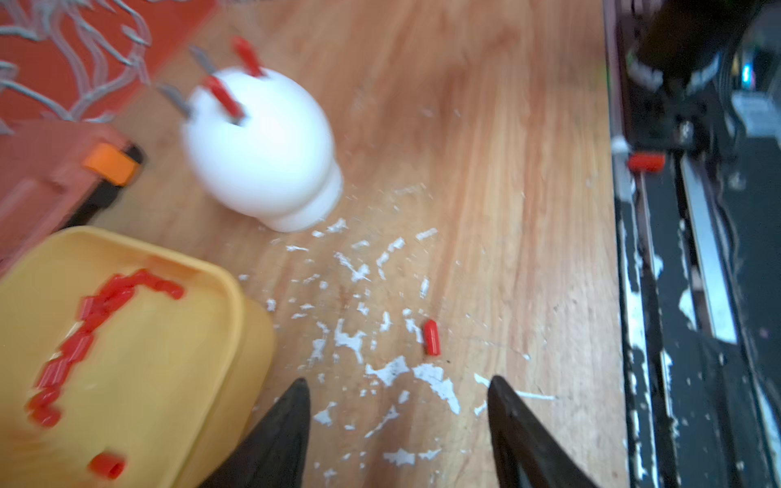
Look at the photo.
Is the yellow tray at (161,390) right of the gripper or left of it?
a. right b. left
b. left
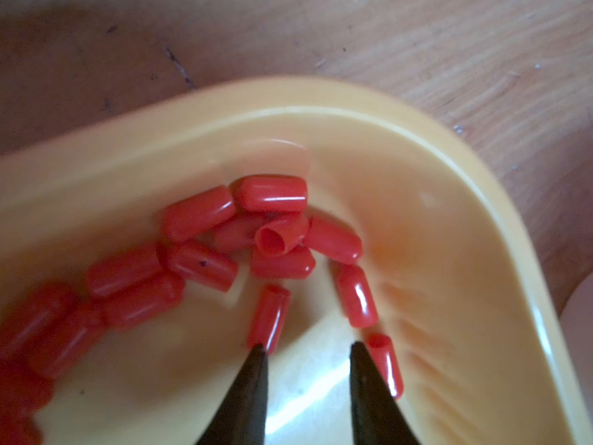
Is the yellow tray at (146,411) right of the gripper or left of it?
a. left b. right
a. left
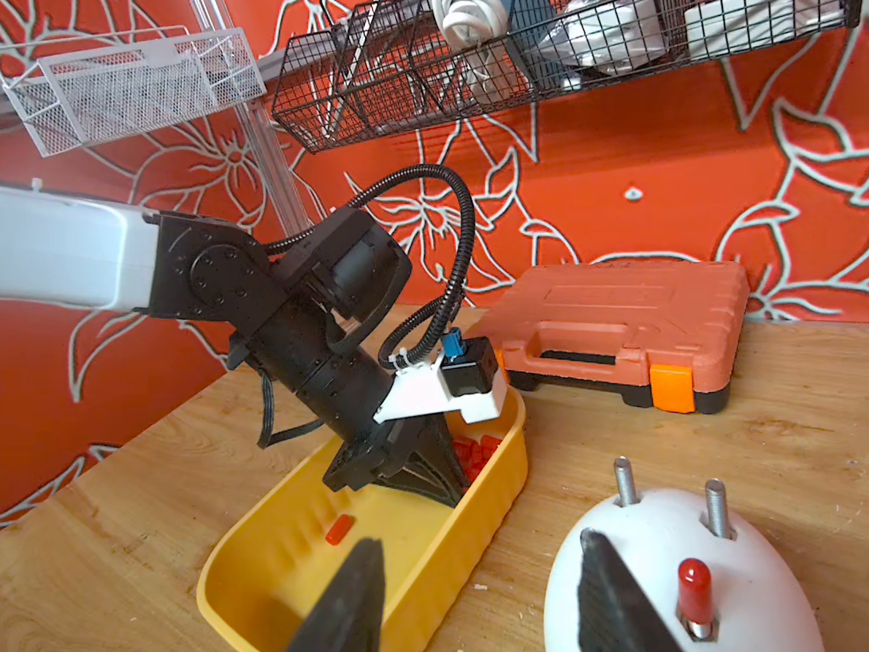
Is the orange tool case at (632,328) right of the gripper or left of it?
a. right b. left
a. right
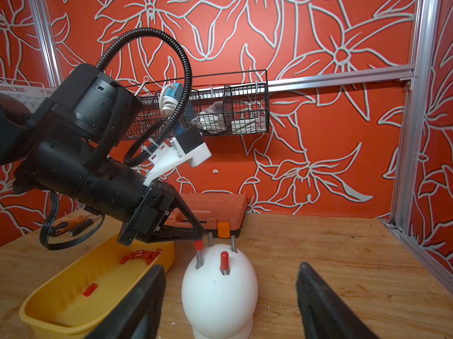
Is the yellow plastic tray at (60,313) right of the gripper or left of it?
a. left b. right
a. left
